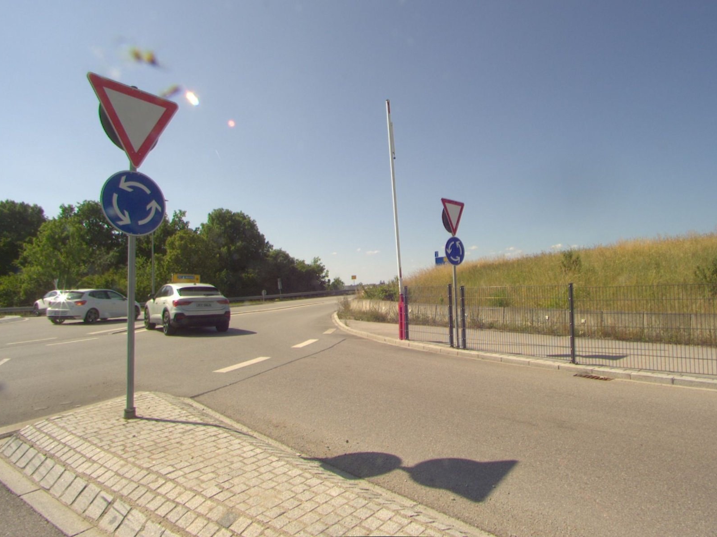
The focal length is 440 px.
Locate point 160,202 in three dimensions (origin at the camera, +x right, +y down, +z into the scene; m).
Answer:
(-1.94, -0.62, 4.46)

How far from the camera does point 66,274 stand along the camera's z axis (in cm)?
4193

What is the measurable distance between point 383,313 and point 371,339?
20.1 feet

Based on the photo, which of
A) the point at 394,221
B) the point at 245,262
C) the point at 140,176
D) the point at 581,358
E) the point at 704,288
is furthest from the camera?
the point at 245,262

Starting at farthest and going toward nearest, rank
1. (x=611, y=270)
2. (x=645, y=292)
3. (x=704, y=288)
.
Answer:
(x=611, y=270) > (x=645, y=292) > (x=704, y=288)

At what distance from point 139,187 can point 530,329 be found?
37.7 feet

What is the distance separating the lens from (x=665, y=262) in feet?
54.7

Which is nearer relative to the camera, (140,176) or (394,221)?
(140,176)

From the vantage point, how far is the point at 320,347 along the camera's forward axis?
34.0 ft

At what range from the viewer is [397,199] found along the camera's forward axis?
1115 centimetres

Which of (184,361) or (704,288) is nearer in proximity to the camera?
(184,361)

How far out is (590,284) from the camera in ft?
55.6

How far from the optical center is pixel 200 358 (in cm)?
876

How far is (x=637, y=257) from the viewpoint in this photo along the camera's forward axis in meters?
18.9

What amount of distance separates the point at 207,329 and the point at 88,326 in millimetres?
5087

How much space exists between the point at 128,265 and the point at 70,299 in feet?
145

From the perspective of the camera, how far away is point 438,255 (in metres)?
71.4

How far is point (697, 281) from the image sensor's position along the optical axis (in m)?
14.5

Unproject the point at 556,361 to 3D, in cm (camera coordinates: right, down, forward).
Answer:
(346, 156, 747)

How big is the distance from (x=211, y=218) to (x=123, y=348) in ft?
197

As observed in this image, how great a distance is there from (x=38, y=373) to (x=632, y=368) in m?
9.91

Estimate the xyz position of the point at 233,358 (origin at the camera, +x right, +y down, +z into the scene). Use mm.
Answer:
(-2456, 1713, 8818)

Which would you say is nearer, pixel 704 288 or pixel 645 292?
pixel 704 288
